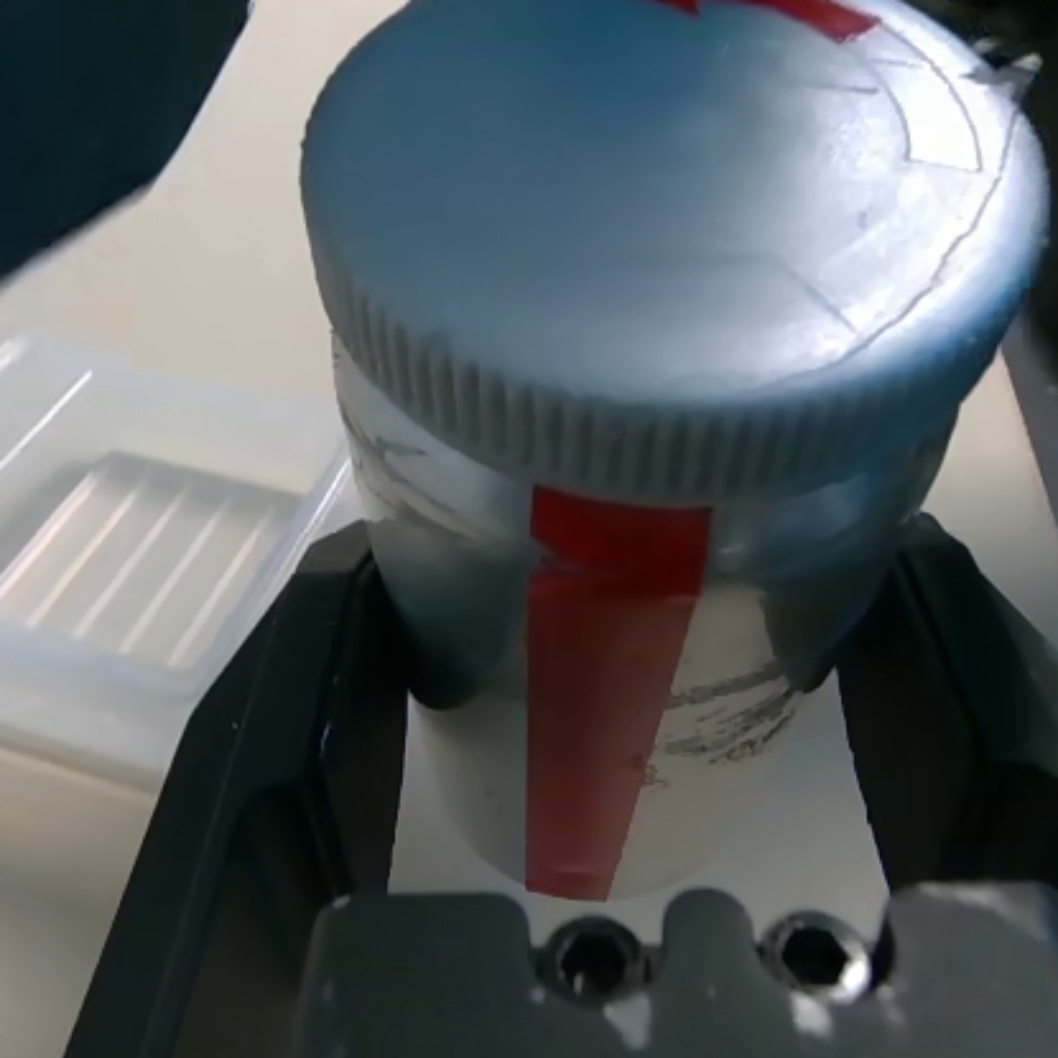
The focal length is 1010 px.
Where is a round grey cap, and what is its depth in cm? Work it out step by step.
Pixel: (679, 223)
Opposite edges: (306, 207), (1040, 242)
Size in the image = sqrt((1040 - 306)^2 + (242 - 207)^2) = 735 px
Physical size ≈ 4.8 cm
Depth = focal length * physical size / size in the image = 1010 * 4.8 / 735 = 6.6 cm
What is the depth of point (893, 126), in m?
0.071
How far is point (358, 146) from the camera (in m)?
0.069
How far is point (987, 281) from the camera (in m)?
0.062
